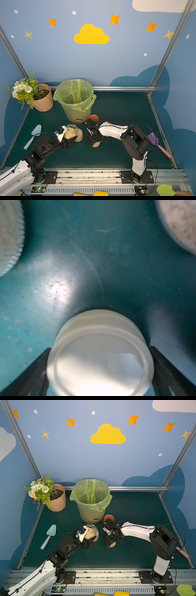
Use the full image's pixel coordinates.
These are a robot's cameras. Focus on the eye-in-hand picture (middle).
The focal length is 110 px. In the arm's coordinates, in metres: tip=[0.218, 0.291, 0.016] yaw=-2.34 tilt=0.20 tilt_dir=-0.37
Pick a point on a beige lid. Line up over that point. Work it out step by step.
Beige lid: at (99, 360)
Spot straight below the gripper: (98, 354)
Error right in the picture ≈ 0.003 m
Error up in the picture ≈ 0.011 m (measured parallel to the ground, though from here the point appears below the landing spot)
Picture right, in the arm's axes = (cos(yaw), sin(yaw)) = (cos(-2.34), sin(-2.34)) = (-0.696, -0.718)
Picture up, in the arm's axes = (-sin(yaw), cos(yaw)) = (0.718, -0.696)
Move = error right * picture right + error up * picture up = 0.003 * (-0.696, -0.718) + 0.011 * (0.718, -0.696) = (0.006, -0.010) m
Target = tip + move = (0.218, 0.291) + (0.006, -0.010) = (0.224, 0.281) m
Length of the move = sqrt(0.006^2 + (-0.010)^2) = 0.012 m
Lined up before the move (within 0.02 m)? 0.012 < 0.02, so yes
